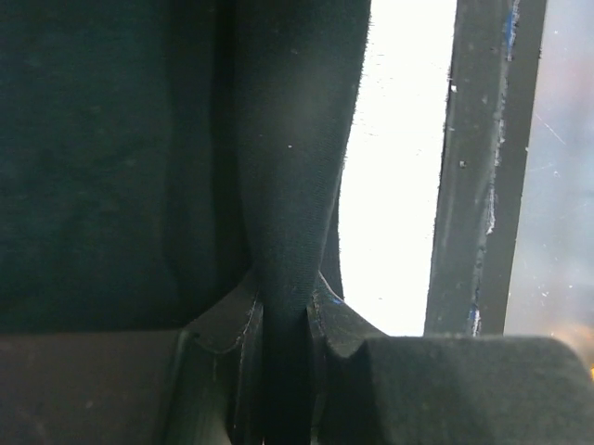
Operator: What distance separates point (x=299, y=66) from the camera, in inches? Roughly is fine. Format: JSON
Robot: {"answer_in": 5}
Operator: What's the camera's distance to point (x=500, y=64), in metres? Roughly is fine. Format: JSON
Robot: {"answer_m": 0.27}
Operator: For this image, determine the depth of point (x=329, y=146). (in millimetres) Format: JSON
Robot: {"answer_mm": 149}
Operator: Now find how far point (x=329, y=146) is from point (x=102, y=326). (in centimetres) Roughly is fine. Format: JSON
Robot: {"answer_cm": 11}
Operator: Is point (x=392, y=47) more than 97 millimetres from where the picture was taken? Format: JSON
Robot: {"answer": true}
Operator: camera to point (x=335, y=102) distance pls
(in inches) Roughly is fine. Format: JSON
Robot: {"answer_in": 6}
